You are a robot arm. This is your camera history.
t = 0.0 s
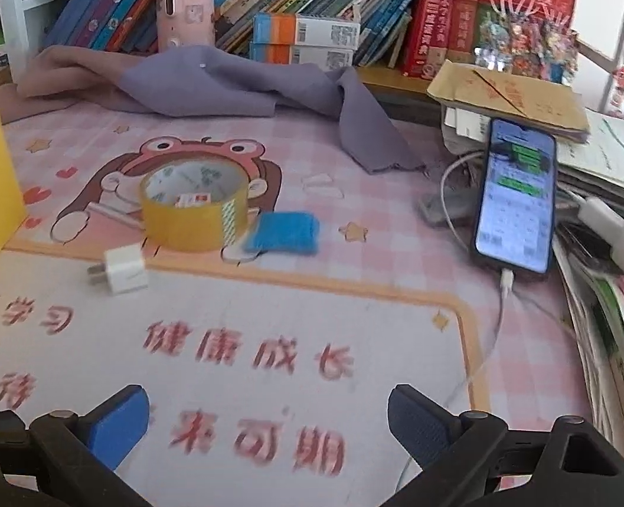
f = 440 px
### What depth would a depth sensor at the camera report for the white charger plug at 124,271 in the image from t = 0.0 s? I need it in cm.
~29.0 cm

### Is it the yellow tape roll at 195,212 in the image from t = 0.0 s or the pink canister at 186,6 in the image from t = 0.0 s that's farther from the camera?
the pink canister

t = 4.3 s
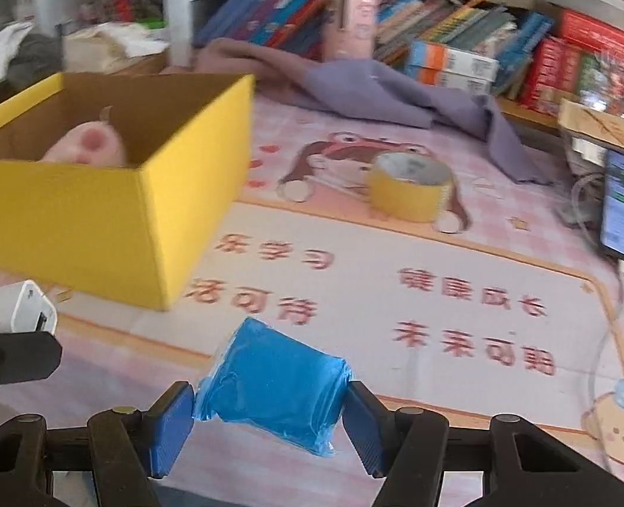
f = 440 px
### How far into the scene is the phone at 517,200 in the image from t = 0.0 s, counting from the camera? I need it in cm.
~36.7 cm

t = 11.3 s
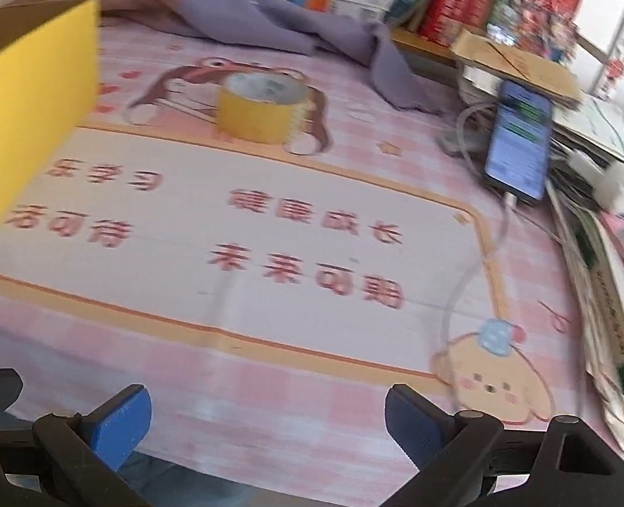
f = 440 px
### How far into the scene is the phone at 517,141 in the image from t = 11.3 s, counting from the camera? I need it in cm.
~44.7 cm

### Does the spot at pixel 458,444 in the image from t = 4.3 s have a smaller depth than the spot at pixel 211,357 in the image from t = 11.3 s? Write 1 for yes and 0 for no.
1

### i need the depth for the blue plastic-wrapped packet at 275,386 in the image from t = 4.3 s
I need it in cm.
~13.5 cm

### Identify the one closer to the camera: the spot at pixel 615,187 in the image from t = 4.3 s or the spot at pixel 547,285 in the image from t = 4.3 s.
the spot at pixel 547,285 in the image from t = 4.3 s

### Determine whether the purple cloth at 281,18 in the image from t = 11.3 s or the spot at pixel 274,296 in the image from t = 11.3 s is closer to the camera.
the spot at pixel 274,296 in the image from t = 11.3 s

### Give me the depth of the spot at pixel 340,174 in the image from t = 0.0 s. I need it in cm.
~45.4 cm

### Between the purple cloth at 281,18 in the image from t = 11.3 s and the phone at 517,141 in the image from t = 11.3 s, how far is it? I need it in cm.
~36.5 cm

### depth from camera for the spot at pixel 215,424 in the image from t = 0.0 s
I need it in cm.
~23.4 cm

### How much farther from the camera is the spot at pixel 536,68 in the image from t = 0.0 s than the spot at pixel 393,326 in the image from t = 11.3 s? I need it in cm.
25.7 cm

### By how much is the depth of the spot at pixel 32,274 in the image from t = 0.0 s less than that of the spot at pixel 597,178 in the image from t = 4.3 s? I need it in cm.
17.7 cm

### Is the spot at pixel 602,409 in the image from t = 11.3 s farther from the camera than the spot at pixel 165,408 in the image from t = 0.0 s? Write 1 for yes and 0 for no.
1

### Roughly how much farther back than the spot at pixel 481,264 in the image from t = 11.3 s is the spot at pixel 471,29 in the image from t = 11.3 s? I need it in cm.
~34.6 cm

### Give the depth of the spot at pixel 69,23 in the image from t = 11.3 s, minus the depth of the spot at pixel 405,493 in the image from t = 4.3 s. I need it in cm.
23.3 cm

